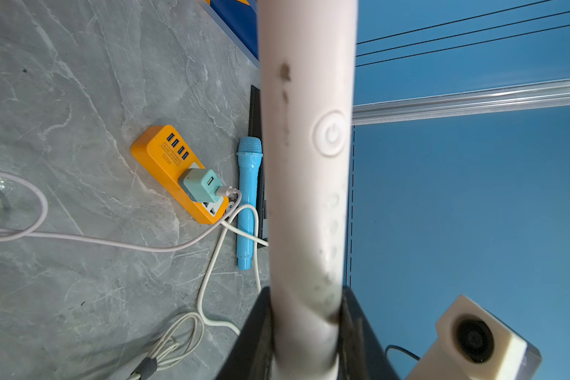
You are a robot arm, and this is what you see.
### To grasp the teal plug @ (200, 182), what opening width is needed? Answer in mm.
Maybe 51 millimeters.

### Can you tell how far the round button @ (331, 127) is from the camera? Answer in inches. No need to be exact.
Approximately 2 inches.

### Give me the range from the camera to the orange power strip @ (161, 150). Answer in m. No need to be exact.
The orange power strip @ (161, 150) sits about 0.31 meters away.

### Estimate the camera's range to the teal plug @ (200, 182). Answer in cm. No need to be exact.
Roughly 32 centimeters from the viewpoint.

